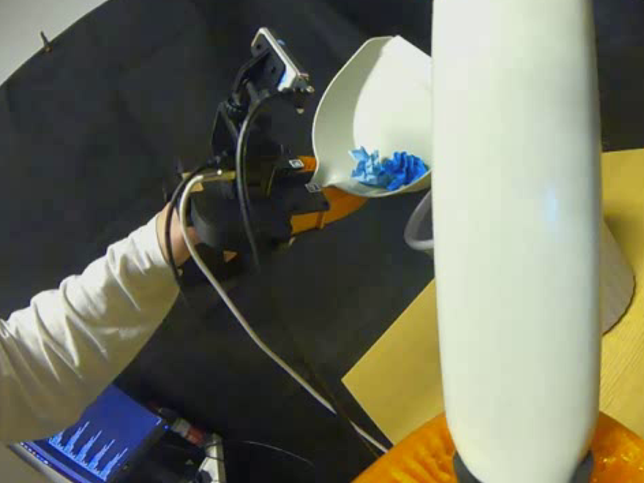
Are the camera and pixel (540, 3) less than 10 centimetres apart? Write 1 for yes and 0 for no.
1
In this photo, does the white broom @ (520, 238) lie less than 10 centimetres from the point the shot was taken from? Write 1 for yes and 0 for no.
1
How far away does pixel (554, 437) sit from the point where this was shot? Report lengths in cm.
7.4 centimetres.
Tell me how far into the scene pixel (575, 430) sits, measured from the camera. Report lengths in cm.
7.4 centimetres.
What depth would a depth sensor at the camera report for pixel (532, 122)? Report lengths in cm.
7.2 centimetres.
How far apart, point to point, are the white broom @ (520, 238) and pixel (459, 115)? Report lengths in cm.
3.1 centimetres.
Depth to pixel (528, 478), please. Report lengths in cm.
7.6 centimetres.
